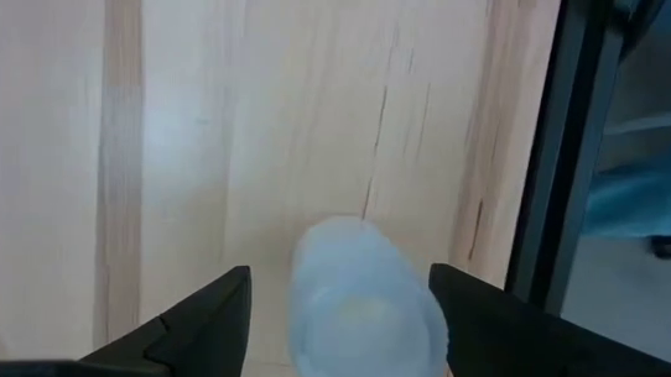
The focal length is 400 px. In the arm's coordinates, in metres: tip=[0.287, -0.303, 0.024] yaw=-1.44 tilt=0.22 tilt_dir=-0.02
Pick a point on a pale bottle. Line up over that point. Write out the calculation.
Pale bottle: pixel (363, 315)
Going straight down, the gripper lands at: (340, 284)
Error right in the picture ≈ 0.001 m
Error up in the picture ≈ 0.003 m
Picture right, in the arm's axes = (cos(yaw), sin(yaw)) = (cos(-1.44), sin(-1.44)) = (0.130, -0.991)
Picture up, in the arm's axes = (-sin(yaw), cos(yaw)) = (0.991, 0.130)
Move = error right · picture right + error up · picture up = 0.001 · (0.130, -0.991) + 0.003 · (0.991, 0.130) = (0.003, -0.001) m
Goal = tip + move = (0.287, -0.303) + (0.003, -0.001) = (0.290, -0.304) m
Length of the move = √(0.003² + (-0.001)²) = 0.003 m
Lined up before the move (within 0.02 m)? 0.003 < 0.02, so yes
